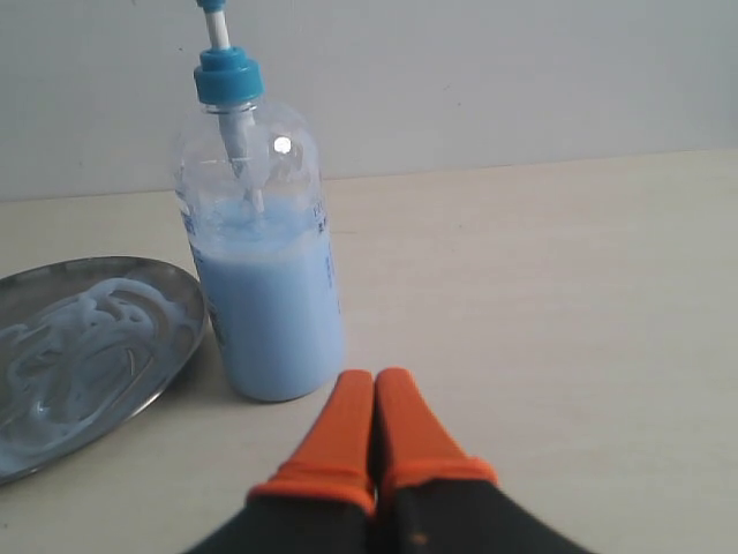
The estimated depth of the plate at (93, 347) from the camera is 45 cm.
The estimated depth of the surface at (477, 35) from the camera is 60 cm.
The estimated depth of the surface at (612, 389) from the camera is 37 cm.
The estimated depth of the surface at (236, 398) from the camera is 39 cm.
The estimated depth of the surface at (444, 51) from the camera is 61 cm.
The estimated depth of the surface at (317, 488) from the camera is 8 cm.
